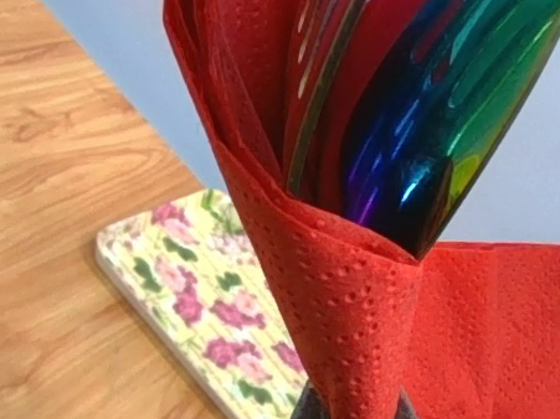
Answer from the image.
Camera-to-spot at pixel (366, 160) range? The spot at pixel (366, 160) has a depth from the camera of 9.9 centimetres.
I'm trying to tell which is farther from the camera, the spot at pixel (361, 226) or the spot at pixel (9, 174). Checking the spot at pixel (361, 226) against the spot at pixel (9, 174), the farther from the camera turns out to be the spot at pixel (9, 174).
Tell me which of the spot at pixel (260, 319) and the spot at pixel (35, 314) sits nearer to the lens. Out of the spot at pixel (260, 319) and the spot at pixel (35, 314), closest to the camera is the spot at pixel (35, 314).
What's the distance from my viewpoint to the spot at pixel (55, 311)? Looking through the camera, the spot at pixel (55, 311) is about 60.1 centimetres away.
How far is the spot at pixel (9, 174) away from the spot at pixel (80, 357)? The direct distance between the spot at pixel (9, 174) and the spot at pixel (80, 357) works out to 17.1 centimetres.
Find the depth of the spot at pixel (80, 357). From the lens, the spot at pixel (80, 357) is about 58.7 centimetres away.
